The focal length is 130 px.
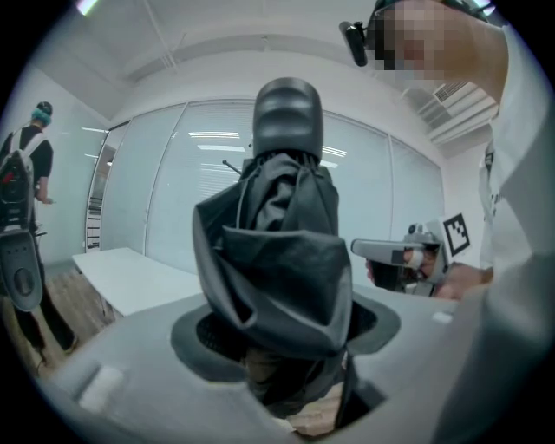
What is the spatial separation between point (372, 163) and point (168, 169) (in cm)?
234.4

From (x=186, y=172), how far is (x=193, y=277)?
3.607ft

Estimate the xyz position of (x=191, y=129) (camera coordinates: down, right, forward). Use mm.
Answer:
(-1096, -1071, 1182)

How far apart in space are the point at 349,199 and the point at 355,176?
10.60 inches

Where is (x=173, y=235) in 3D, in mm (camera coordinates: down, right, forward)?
(145, -1121, 1138)

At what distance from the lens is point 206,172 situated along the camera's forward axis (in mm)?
1179

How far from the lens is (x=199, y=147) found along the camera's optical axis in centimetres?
118.3

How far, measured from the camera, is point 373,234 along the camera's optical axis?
1.241 metres

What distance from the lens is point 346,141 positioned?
1.264m

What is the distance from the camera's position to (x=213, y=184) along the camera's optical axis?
1179mm

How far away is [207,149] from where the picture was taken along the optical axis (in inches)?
46.74

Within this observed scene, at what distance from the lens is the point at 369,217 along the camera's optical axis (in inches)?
48.98

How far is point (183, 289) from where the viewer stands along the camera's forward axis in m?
0.880

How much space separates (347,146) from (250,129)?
1.085m
